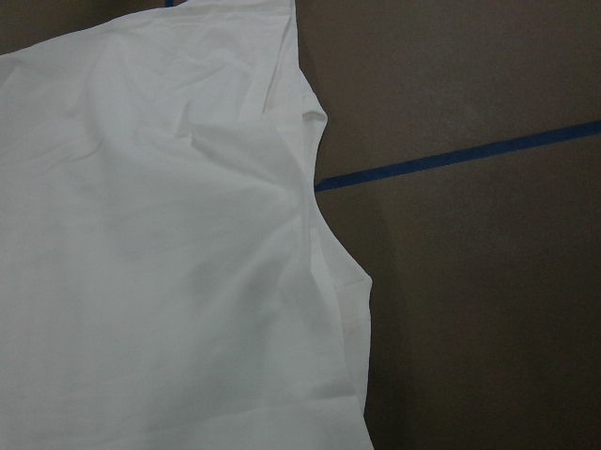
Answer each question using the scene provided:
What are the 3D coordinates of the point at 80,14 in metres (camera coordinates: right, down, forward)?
(-0.258, -0.245, 0.505)

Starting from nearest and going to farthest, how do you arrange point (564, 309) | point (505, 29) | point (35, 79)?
1. point (564, 309)
2. point (505, 29)
3. point (35, 79)

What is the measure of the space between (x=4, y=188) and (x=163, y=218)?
18.4 cm

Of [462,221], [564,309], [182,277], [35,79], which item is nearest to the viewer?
[564,309]

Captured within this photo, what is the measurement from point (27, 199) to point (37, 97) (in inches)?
5.17

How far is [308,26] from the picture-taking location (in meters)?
0.403

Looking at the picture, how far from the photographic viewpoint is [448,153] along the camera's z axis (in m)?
0.312

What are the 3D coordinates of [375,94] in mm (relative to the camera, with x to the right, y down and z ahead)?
(59, -105, 351)

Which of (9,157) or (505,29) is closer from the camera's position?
(505,29)

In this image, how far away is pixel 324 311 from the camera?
0.277 metres

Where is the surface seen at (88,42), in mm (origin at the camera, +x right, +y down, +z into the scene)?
(-234, -199, 475)

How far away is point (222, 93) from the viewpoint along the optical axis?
0.391 metres

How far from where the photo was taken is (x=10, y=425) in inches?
11.66

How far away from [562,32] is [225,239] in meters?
0.303

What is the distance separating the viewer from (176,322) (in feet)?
0.983

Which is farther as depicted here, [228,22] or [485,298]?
[228,22]

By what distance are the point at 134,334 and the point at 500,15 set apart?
0.377 m

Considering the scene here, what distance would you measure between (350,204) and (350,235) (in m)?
0.024

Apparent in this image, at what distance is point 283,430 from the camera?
25.4 cm

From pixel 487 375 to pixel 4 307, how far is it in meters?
0.356

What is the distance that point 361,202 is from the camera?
0.312m

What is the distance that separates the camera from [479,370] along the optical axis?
248mm

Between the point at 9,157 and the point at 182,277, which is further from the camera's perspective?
the point at 9,157
